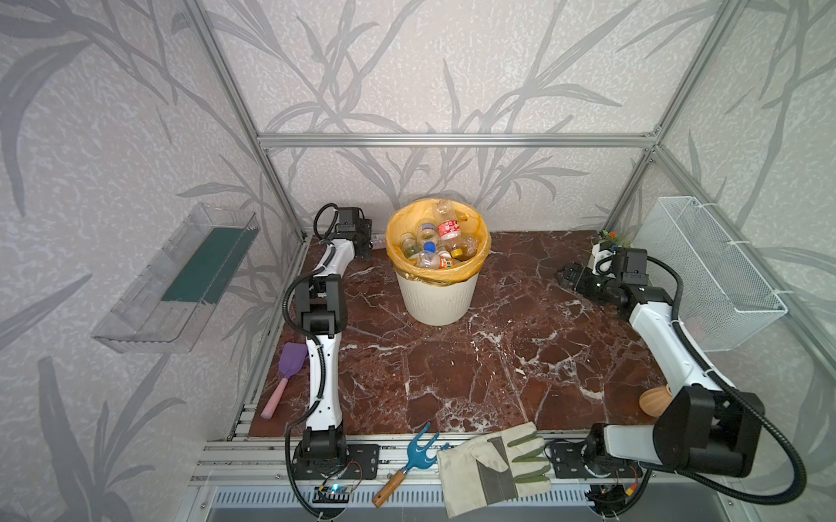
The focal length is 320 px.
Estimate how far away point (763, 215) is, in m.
0.676
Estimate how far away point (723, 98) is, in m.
0.767
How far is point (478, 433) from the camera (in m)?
0.801
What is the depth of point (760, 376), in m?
0.680
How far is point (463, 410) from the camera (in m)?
0.828
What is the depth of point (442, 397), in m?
0.848
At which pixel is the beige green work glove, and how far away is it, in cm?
(513, 462), 74.1 cm
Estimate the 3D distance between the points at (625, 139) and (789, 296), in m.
0.568
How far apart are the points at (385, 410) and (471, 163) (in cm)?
78.0
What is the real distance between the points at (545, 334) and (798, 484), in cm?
60.6
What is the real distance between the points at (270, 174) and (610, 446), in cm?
115.6
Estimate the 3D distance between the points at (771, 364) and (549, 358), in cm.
45.5
